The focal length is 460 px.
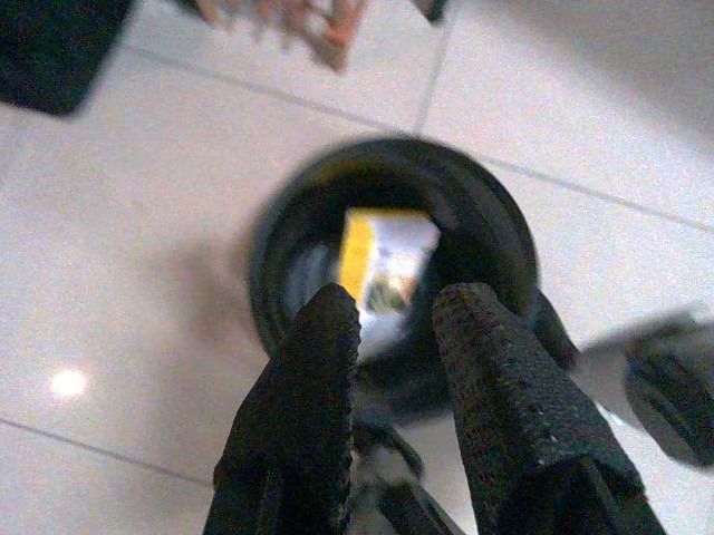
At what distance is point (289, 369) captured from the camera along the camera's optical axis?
7.2 centimetres

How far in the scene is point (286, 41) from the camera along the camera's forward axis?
619 mm

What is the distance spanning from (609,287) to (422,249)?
295 mm

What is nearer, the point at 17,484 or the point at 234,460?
the point at 234,460

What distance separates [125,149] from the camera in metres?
0.596

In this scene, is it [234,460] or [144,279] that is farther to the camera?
[144,279]

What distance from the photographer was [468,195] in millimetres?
420

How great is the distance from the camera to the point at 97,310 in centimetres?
57.7

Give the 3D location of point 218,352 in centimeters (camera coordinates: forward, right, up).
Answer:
(58.0, -18.7, -11.2)

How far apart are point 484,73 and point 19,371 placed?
0.741m

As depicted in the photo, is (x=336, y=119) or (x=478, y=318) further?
(x=336, y=119)

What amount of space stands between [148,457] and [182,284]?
0.224 metres

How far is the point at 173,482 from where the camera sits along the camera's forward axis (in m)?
0.567

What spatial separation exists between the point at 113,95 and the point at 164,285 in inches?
10.58

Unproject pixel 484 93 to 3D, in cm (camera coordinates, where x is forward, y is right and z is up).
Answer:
(63.7, 17.4, 24.7)

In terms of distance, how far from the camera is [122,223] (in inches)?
23.14

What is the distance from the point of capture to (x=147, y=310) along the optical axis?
58.1cm
